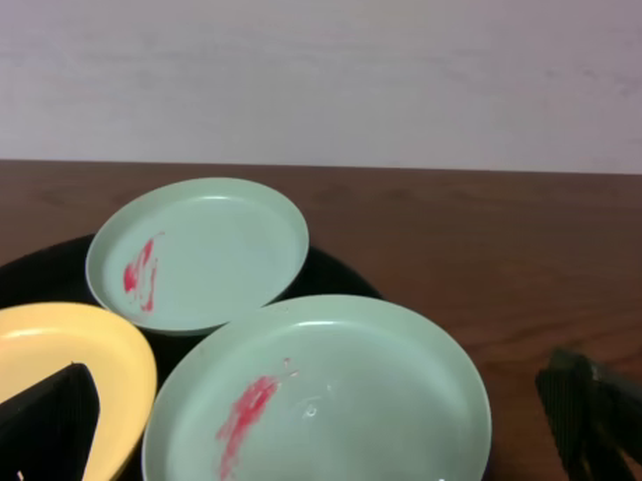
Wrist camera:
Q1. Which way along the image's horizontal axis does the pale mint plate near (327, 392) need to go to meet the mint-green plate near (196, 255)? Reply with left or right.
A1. left

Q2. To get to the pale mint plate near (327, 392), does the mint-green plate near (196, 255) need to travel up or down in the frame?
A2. down

